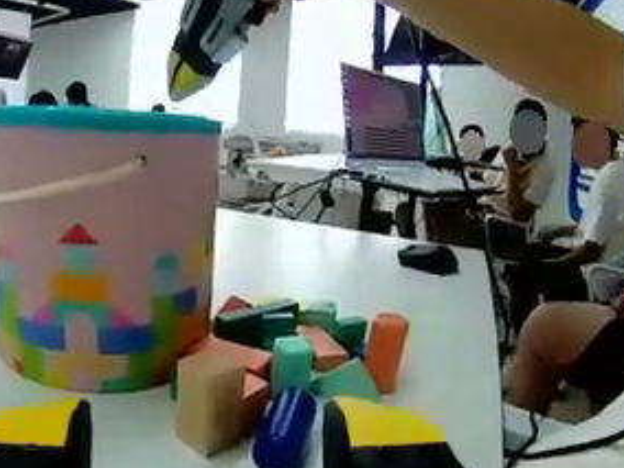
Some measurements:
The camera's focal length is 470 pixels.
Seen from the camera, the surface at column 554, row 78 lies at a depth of 344 mm.
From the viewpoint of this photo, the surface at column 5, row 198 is 257 mm away.
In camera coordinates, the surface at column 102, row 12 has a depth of 5321 mm.
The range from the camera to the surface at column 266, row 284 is 585 mm.
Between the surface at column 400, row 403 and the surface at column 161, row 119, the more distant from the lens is the surface at column 400, row 403.
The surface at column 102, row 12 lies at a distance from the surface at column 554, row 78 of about 6492 mm.
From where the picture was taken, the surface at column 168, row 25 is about 5184 mm away.
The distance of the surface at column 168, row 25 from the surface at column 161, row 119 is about 5767 mm.
